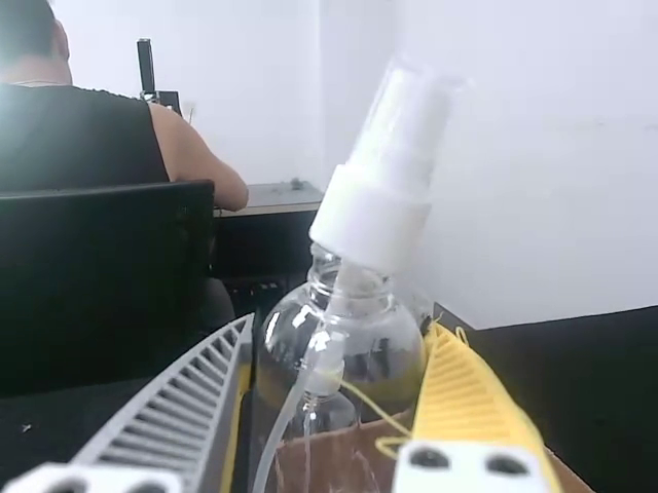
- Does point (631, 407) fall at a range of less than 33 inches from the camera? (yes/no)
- Yes
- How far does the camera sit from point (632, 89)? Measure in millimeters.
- Approximately 834 millimeters
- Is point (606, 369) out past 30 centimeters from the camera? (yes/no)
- Yes
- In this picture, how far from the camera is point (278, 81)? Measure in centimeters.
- Approximately 195.5 centimeters
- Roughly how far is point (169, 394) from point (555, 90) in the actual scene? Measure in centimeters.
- Approximately 110.6 centimeters
